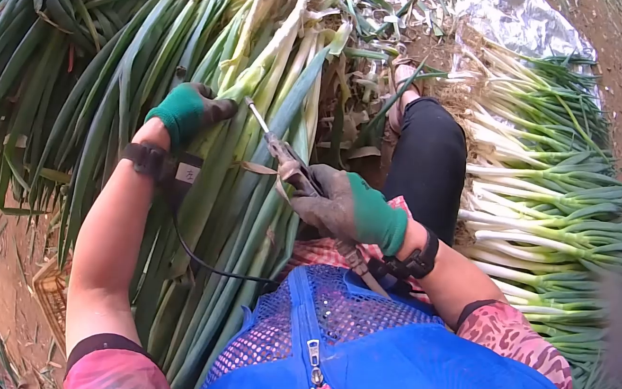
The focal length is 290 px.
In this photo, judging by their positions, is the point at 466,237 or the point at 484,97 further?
the point at 484,97

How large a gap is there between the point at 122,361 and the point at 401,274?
326 millimetres

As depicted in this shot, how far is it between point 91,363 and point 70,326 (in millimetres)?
69

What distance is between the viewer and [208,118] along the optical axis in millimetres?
346

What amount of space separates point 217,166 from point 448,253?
33.5cm

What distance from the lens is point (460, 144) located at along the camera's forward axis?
446 mm

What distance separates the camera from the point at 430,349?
0.20 meters

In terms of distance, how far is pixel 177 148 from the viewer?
1.032 feet

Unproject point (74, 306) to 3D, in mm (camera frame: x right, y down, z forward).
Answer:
(-232, 116, 203)

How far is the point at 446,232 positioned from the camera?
44.5 cm

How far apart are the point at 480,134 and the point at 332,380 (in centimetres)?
79.2

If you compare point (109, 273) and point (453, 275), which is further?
point (453, 275)

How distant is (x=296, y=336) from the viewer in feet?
0.79

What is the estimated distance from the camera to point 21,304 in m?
0.94

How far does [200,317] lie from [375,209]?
257mm

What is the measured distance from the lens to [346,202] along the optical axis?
1.054ft

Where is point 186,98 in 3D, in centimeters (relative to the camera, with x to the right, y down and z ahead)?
(-15.2, -12.0, 32.3)

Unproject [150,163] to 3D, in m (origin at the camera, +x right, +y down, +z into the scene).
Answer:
(-0.173, -0.034, 0.279)

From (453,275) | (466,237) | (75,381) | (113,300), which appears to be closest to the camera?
(75,381)

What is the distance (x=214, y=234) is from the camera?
38.6 centimetres

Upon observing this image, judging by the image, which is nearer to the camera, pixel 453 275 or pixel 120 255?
pixel 120 255

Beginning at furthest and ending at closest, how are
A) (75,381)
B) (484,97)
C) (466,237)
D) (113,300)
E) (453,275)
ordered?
(484,97) > (466,237) > (453,275) > (113,300) > (75,381)

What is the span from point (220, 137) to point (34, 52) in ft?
1.49
